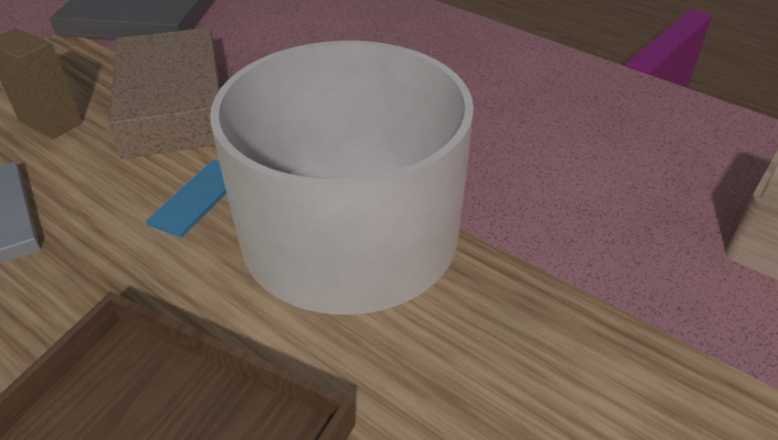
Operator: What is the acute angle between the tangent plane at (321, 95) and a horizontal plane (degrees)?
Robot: 89
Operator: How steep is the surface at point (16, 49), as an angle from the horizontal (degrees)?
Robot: 0
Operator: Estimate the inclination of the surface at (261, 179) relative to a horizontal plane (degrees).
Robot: 90
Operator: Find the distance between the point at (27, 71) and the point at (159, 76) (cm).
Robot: 7.5
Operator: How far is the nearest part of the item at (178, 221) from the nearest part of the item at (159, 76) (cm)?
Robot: 1.9
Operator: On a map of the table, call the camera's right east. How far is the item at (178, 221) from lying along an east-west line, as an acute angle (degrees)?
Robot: 65
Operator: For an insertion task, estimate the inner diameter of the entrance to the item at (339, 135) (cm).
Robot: 11.3
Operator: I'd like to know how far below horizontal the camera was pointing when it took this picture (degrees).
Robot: 42
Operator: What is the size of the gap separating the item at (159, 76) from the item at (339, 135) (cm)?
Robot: 5.5
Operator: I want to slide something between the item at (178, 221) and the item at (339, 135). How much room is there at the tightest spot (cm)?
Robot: 2.1
